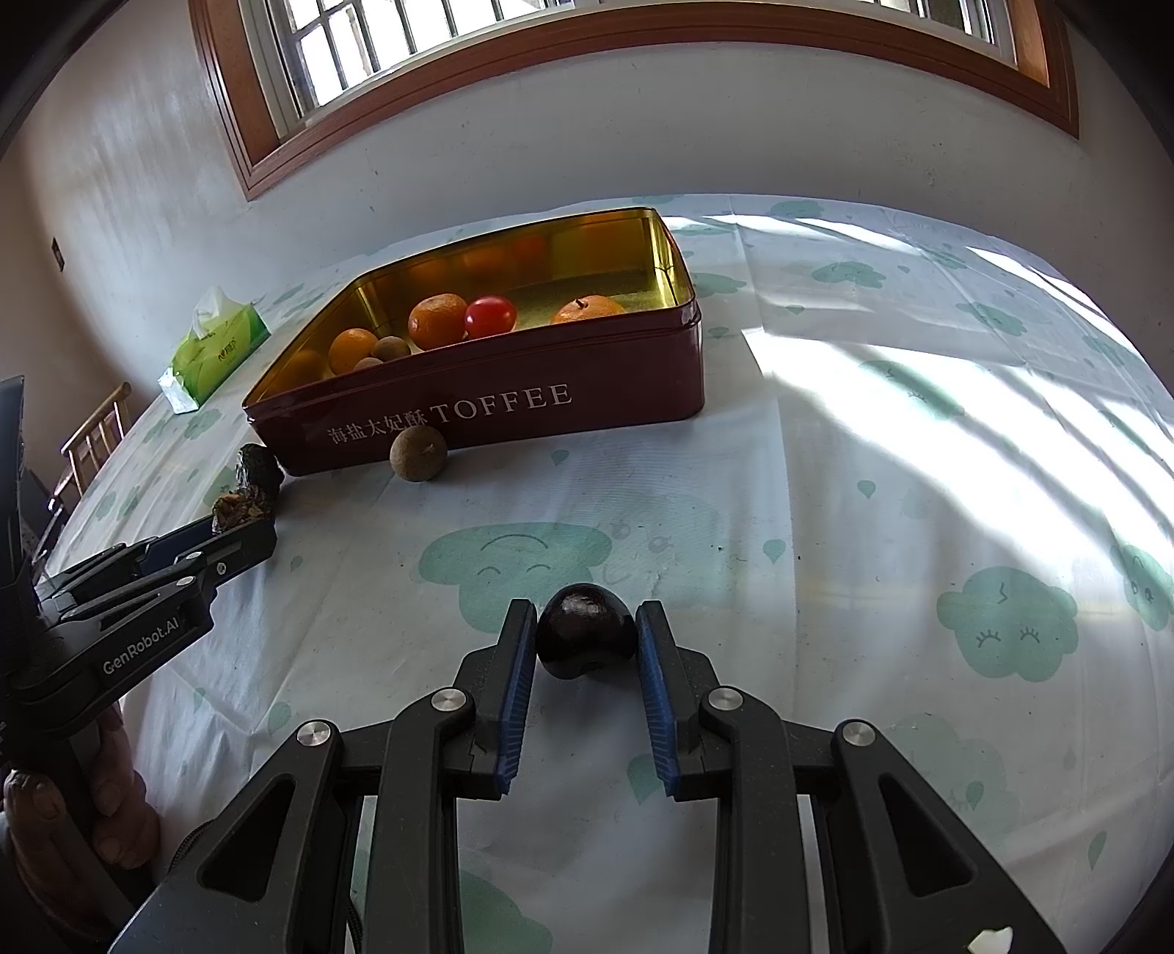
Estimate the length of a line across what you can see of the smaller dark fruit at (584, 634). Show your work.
True size ≈ 2.4 cm
Endpoints: (570, 585), (595, 670)
Size in pixels = √((595 − 570)² + (670 − 585)²) = 89 px
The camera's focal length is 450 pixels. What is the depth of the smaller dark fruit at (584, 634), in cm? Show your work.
Depth = focal length × true size ÷ size in pixels = 450 × 2.4 ÷ 89 = 12.1 cm
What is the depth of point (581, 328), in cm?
15.5
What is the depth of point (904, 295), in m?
0.231
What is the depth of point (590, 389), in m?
0.175
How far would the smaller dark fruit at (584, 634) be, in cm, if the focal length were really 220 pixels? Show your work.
Depth = focal length × true size ÷ size in pixels = 220 × 2.4 ÷ 89 = 5.9 cm
